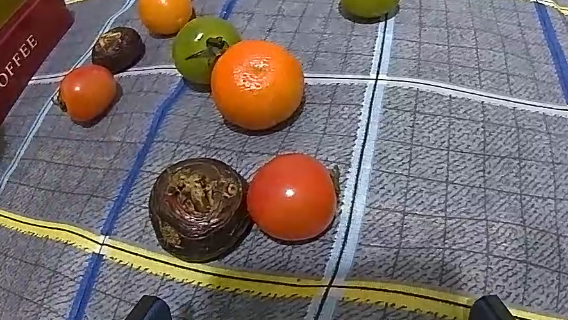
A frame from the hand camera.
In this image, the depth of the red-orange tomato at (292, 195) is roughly 13.1 cm.
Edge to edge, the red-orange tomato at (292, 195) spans 3.1 cm.
